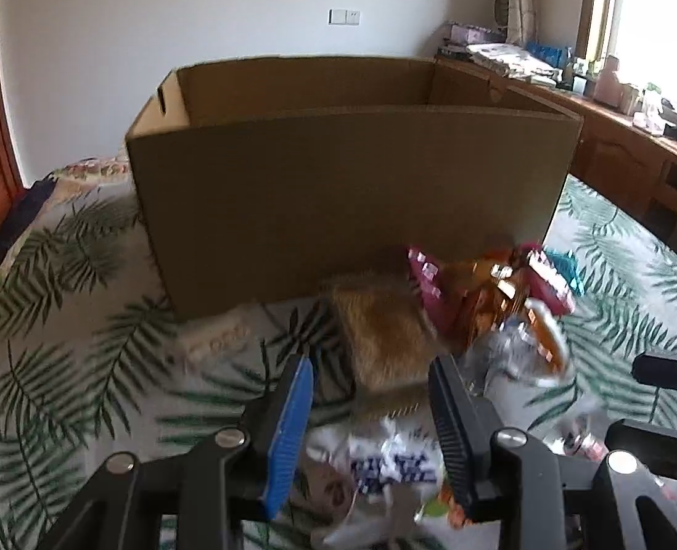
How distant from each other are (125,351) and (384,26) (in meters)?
2.169

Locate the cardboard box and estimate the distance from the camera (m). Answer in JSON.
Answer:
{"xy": [351, 192], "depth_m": 0.206}

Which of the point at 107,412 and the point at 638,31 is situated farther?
the point at 638,31

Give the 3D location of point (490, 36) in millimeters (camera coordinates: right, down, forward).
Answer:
(821, -1342, 1685)

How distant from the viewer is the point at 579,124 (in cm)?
22.7

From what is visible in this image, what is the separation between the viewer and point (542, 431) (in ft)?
0.557

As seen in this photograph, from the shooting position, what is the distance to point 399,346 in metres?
0.196

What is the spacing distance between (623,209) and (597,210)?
40.46 inches

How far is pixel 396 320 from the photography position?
0.686 feet

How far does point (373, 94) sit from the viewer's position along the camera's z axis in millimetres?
399

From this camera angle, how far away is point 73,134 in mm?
1585

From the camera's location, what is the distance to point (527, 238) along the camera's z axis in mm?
289

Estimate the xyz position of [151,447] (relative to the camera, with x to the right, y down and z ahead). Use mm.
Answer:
(-96, 86, 160)

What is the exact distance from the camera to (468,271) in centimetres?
22.2

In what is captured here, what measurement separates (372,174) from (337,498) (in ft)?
0.532

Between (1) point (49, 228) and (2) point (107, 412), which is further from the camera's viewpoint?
(1) point (49, 228)

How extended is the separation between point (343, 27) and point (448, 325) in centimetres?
205.0

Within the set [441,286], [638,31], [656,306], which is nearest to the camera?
[441,286]
